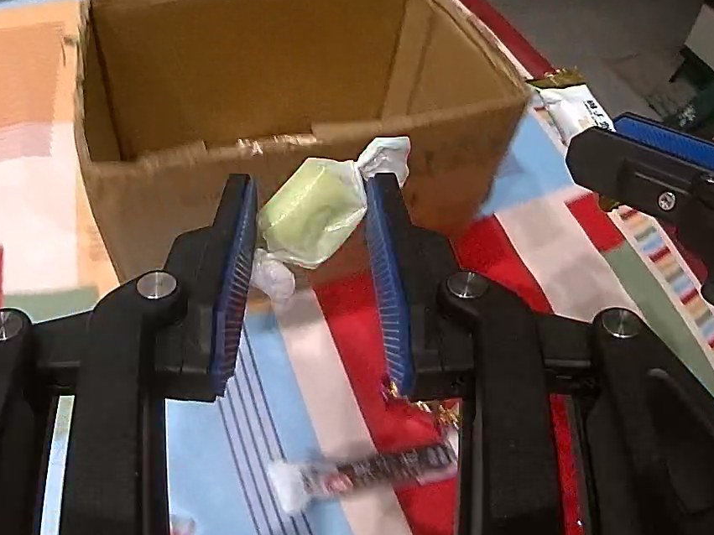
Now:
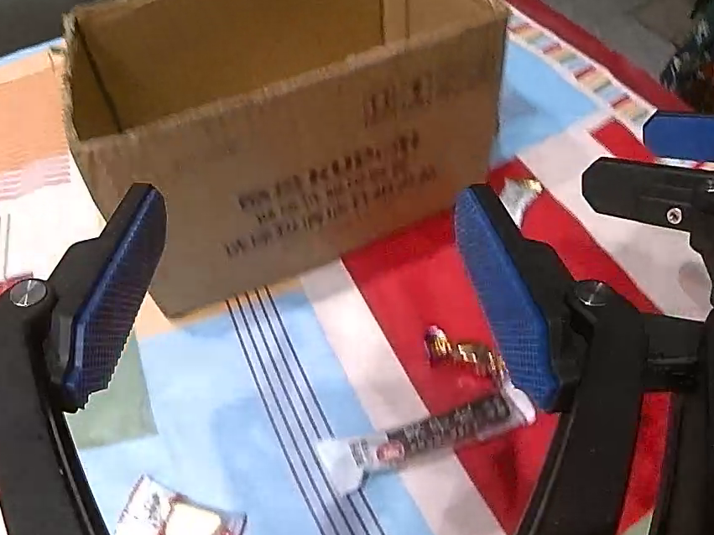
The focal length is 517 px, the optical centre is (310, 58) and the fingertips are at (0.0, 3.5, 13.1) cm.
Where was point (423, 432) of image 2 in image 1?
[370, 469]
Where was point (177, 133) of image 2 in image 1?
[193, 170]
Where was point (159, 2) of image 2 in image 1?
[180, 2]
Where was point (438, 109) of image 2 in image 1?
[443, 176]
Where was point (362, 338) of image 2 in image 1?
[325, 372]
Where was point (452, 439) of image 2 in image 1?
[395, 479]
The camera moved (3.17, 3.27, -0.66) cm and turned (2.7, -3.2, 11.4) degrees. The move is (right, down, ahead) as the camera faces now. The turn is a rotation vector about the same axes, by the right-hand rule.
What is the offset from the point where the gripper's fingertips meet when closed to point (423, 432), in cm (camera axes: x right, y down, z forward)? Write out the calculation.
Same point in image 1: (370, 469)
Lens distortion: too large to triangulate
Depth: about 20.4 cm
Right of the camera: about 5.6 cm
Down from the camera: about 18.6 cm
From the fingertips = (right, down, depth) - fingertips = (5.6, 18.6, 20.4) - (0.0, 3.5, 13.1) = (5.6, 15.1, 7.3) cm
Is that point where the fingertips would close? no
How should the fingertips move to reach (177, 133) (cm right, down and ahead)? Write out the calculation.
Same point in image 1: (193, 170)
Lens distortion: small
Corrected for the turn = (193, 170) rotated by (-2.7, 3.2, -11.4) degrees = (248, 213)
Parallax in y = 213 - 133 = 80 px
Pixels from centre = 213 - 58 = 155 px
Depth = (focal length * move down - pixels from centre * move ahead) / parallax = (517 * 3.27 - 155 * (-0.66)) / 80 = (1690.59 - (-102.3)) / 80 = 1792.89 / 80 = 22.4 cm
Right of the camera = (x - centre x) * depth / focal length = (177 - 310) * 22.4 / 517 = -5.8 cm
Down from the camera = (y - centre y) * depth / focal length = (133 - 58) * 22.4 / 517 = 3.2 cm
From the fingertips = (right, down, depth) - fingertips = (-5.8, 3.2, 22.4) - (0.0, 3.5, 13.1) = (-5.8, -0.3, 9.3) cm
Is that point where the fingertips would close? no
